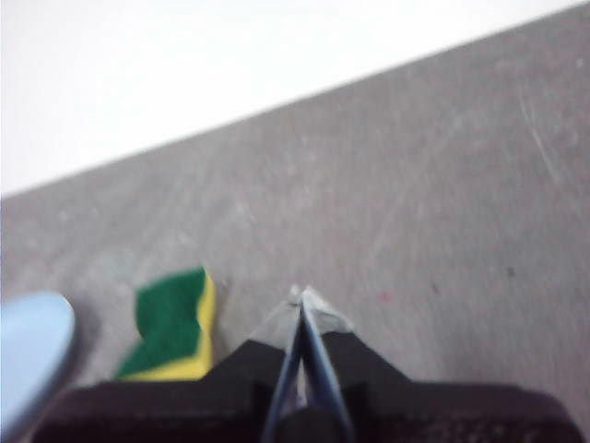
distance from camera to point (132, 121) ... 81.0 cm
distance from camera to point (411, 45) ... 71.8 cm
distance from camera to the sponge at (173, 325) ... 33.1 cm
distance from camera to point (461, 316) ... 28.1 cm
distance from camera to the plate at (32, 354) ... 40.3 cm
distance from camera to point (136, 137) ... 82.8 cm
